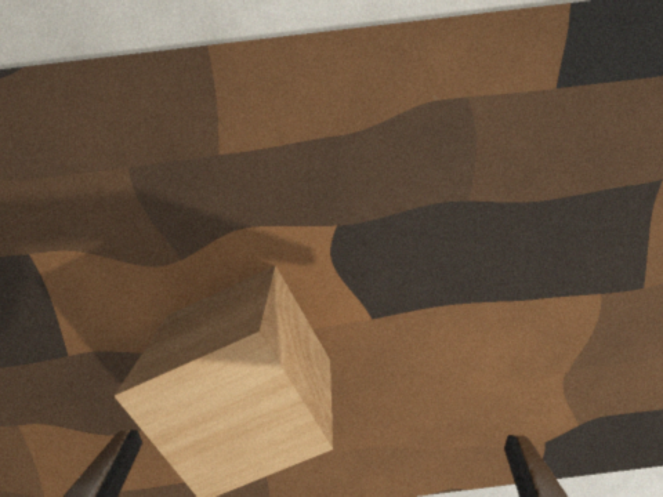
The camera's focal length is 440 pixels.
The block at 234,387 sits 138 mm from the camera.
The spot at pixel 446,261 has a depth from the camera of 181 mm.
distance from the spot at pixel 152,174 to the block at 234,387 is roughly 85 mm
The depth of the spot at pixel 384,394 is 204 mm.
